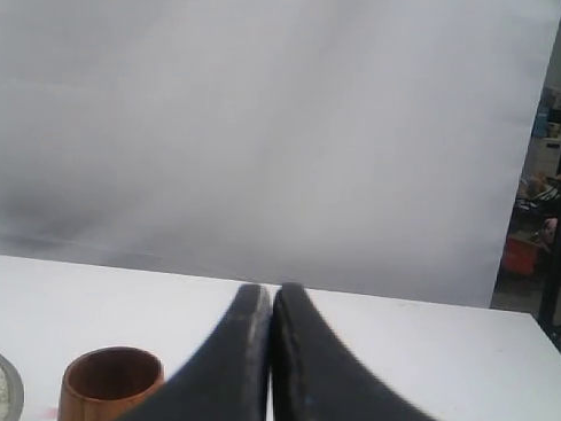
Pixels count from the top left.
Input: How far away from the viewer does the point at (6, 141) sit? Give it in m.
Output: I'd say 0.857 metres.
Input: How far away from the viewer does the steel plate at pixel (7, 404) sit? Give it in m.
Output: I'd say 0.421 metres.
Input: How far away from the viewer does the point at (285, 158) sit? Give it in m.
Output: I'd say 0.806 metres.
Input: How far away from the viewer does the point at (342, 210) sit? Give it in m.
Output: I'd say 0.813 metres.
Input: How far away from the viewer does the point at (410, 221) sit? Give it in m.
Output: I'd say 0.801 metres.
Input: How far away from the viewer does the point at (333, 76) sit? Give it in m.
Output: I'd say 0.763 metres.
